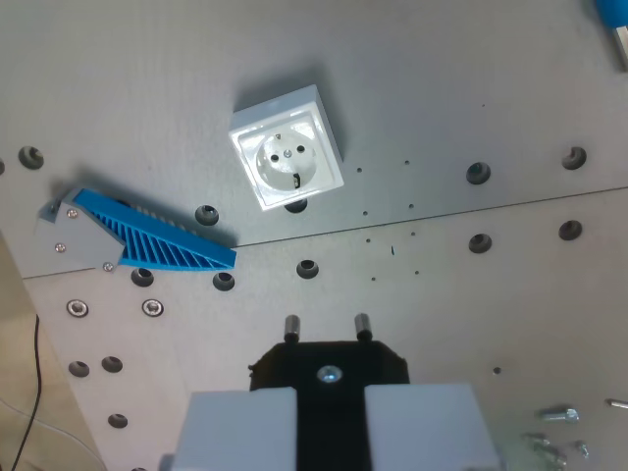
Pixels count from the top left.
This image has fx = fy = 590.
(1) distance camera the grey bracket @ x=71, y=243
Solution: Looks like 43.3 cm.
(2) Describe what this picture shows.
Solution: A gripper is above a grey metal table with holes in it, on which there are a white power socket, a blue ribbed piece attached to a grey bracket, and a few loose screws.
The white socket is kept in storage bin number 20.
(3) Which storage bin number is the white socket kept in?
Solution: Bin number 20
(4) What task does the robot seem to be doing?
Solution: Possibly reaching for an object on the table
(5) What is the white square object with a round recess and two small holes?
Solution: It is a white electrical wall socket.
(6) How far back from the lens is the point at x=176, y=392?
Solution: Its depth is about 54.7 cm.
